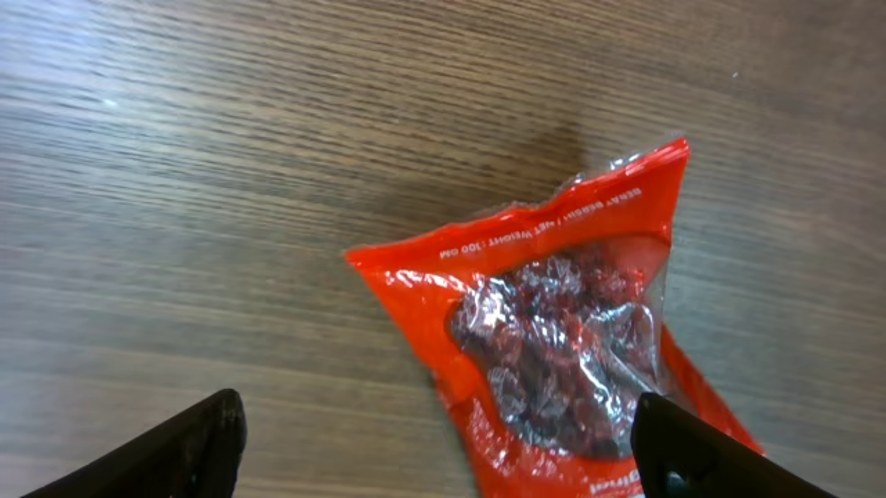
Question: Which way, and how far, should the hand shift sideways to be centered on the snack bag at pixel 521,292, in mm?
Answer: 25 right

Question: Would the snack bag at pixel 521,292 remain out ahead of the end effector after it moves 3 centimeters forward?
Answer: yes

